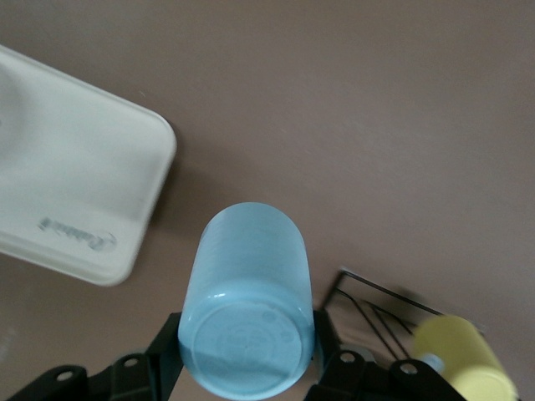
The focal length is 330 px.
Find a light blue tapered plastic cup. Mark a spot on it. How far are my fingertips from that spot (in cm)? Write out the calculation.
Where the fingertips would meet: at (249, 326), depth ≈ 16.4 cm
Light blue tapered plastic cup: at (246, 330), depth ≈ 12.7 cm
Forward = object depth - fingertip depth = 12.7 - 16.4 = -3.7 cm
Right of the fingertips ≈ 0.1 cm
Down from the fingertips ≈ -1.3 cm
Distance = √(forward² + right² + down²) = √((-3.7)² + 0.1² + (-1.3)²) = 3.9 cm
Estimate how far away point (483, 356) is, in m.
0.312
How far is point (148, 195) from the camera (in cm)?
38.5
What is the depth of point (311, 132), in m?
0.385
